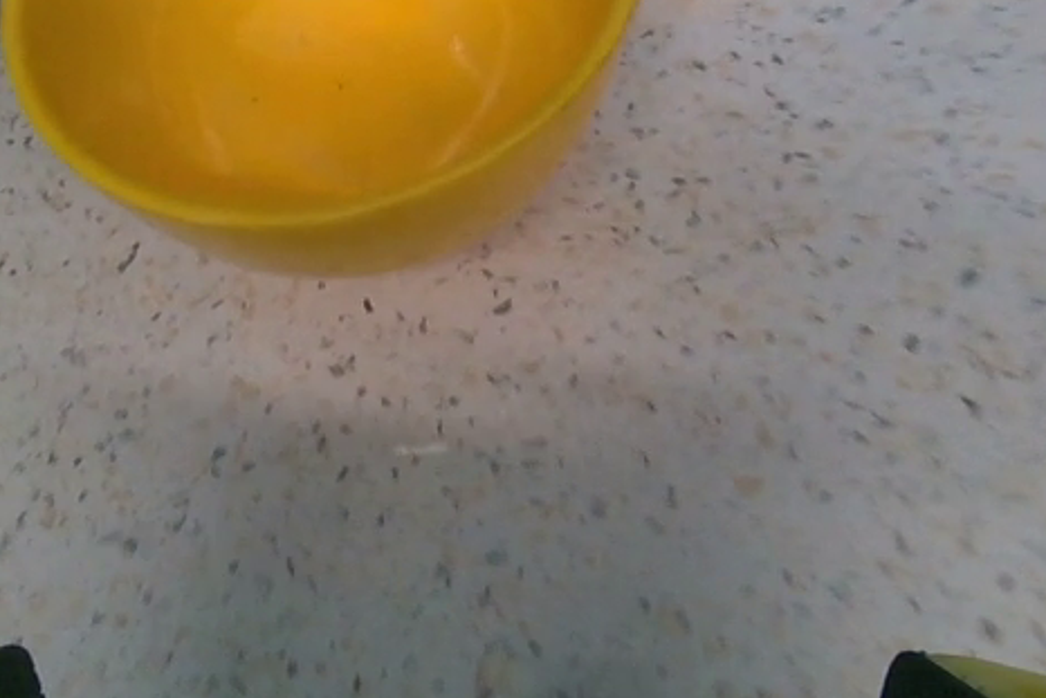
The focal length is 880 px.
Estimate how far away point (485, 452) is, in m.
0.17
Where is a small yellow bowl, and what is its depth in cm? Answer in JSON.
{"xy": [324, 43], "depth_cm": 19.5}
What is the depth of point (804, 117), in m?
0.19
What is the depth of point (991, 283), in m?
0.17
